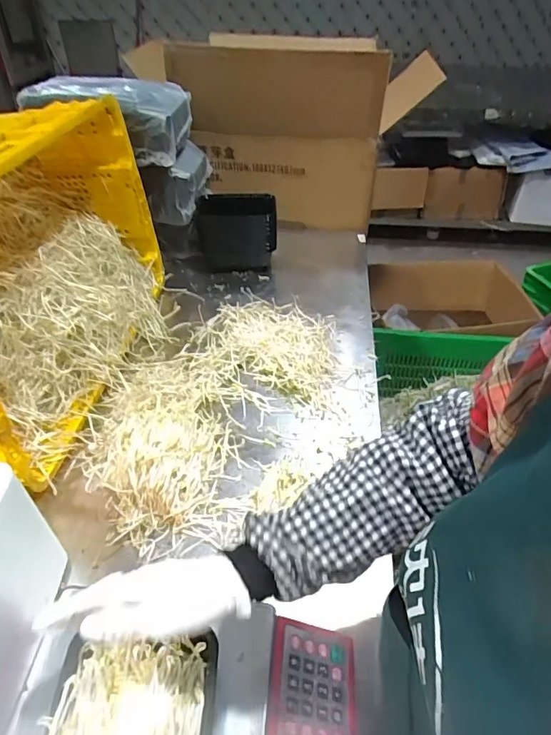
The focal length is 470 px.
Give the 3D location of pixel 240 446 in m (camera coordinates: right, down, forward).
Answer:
(-0.058, 0.128, 0.772)

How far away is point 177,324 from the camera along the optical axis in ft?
3.357

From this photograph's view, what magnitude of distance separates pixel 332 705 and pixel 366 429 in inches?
16.33

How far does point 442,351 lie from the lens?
145.6 cm

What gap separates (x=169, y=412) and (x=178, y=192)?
58.2 cm

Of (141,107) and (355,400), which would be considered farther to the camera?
(141,107)

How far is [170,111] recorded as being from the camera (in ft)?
3.533

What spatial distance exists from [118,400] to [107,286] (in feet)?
0.765

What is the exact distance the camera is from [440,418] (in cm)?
38.1

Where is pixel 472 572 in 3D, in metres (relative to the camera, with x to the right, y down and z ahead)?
(0.104, 0.108, 0.250)

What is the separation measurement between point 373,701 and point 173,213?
106.9 centimetres

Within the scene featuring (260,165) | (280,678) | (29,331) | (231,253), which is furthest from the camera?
(260,165)

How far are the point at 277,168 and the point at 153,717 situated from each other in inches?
52.00

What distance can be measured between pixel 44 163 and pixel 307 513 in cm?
92.8

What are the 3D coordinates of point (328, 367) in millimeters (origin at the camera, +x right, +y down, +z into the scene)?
(102, -1, 914)

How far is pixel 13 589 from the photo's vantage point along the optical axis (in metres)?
0.508

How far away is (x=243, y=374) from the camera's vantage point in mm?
901

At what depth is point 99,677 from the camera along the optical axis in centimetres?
35.8

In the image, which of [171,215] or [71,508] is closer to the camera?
[71,508]

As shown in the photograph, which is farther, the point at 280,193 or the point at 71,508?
the point at 280,193

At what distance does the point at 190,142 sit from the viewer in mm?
1233

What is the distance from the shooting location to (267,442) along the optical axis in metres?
0.780

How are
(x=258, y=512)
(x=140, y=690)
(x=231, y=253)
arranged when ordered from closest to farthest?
(x=140, y=690)
(x=258, y=512)
(x=231, y=253)
